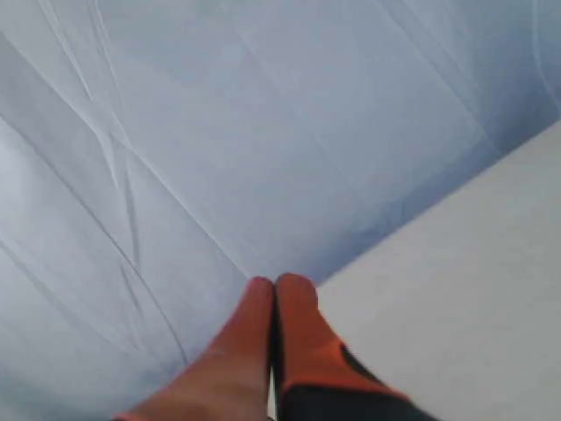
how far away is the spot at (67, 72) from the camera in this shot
66.1 cm
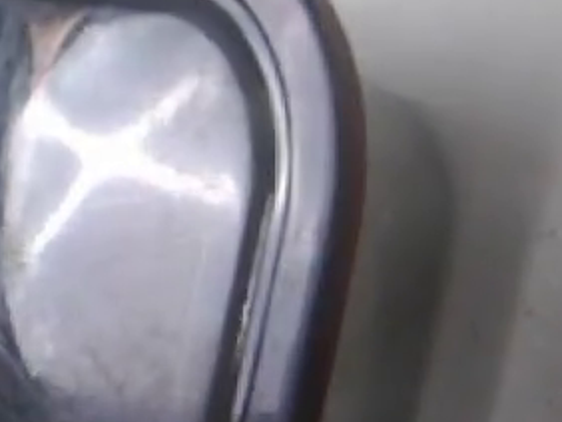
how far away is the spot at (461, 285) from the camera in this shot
18.7 cm
